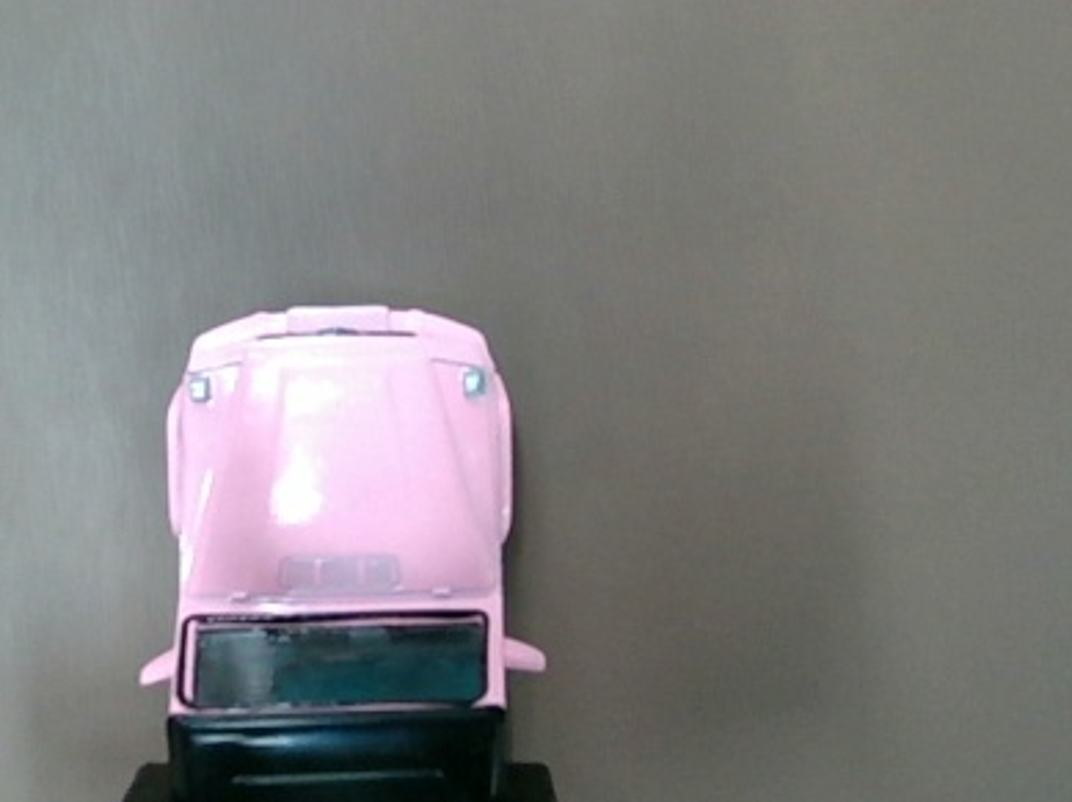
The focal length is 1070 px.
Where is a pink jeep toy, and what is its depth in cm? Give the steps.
Location: (334, 431)
Endpoints: (336, 310), (343, 707)
Size in the image = sqrt((343 - 336)^2 + (707 - 310)^2) = 397 px
Real size: about 5.6 cm
Depth = focal length * real size / size in the image = 1070 * 5.6 / 397 = 15.1 cm
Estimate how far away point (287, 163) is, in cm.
18.9
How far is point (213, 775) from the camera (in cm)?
13.3
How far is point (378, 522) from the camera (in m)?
0.146
